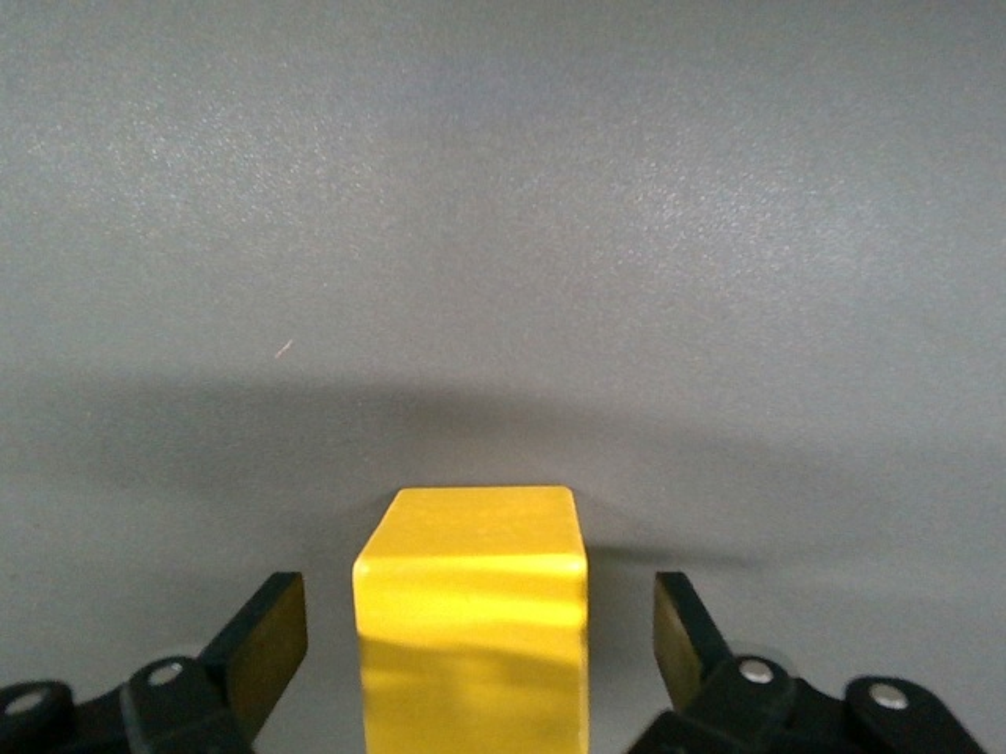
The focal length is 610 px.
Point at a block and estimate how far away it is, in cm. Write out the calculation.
Position in the image: (469, 574)
Opposite edges: (356, 620), (585, 620)
Apparent size = 585 - 356 = 229 px
Actual size ~ 4.5 cm
Depth = focal length * actual size / apparent size = 610 * 4.5 / 229 = 12.0 cm
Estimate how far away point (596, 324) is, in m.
0.17
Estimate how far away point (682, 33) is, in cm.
15.8
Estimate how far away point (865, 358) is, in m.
0.17
